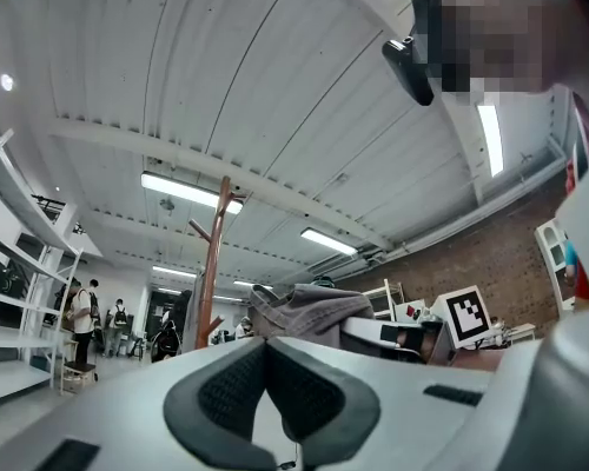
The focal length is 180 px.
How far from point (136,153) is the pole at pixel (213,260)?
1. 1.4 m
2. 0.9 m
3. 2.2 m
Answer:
3
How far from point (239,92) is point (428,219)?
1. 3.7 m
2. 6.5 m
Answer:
1
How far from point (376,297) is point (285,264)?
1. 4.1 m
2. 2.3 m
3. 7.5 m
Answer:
2
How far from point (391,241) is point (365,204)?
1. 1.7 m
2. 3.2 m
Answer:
1
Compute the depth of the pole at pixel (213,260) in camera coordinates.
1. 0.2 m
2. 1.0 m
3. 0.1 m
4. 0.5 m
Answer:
4
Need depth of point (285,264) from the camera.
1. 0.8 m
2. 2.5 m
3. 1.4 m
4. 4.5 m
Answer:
4
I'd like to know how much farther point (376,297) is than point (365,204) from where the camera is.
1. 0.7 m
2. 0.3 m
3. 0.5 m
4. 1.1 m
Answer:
1
